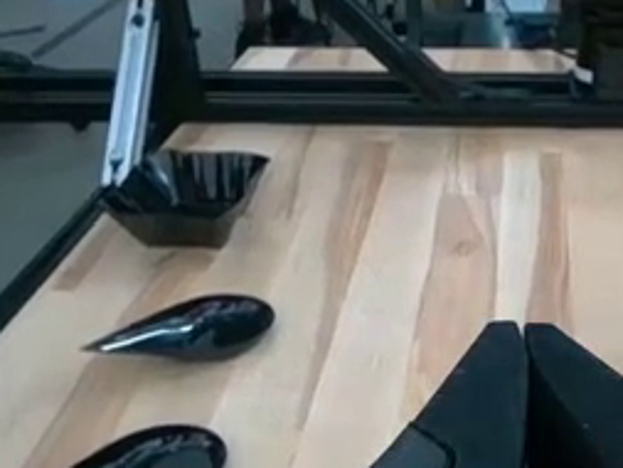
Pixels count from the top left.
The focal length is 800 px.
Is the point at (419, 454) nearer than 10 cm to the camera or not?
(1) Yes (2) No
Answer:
(1)
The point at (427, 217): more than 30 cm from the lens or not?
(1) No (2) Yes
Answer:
(2)
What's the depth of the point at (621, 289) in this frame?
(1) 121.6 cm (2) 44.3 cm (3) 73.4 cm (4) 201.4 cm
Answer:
(2)
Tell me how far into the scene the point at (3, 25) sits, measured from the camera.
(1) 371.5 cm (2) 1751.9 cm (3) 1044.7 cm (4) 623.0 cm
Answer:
(1)
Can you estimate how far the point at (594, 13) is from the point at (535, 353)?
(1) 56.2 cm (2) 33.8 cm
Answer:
(1)
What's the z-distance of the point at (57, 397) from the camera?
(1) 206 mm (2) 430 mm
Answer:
(2)
